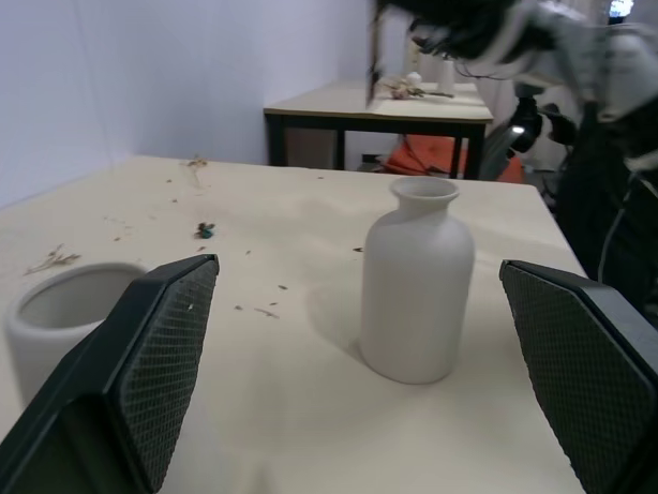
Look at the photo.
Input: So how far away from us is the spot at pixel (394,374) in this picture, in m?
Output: 0.293 m
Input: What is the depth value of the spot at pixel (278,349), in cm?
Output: 32.8 cm
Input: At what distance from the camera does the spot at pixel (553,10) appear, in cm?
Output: 30.8 cm
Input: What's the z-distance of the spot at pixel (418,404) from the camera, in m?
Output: 0.280 m
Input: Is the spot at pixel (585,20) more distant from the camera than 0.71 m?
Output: No
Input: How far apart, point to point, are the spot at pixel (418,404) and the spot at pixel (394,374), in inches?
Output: 1.0 in
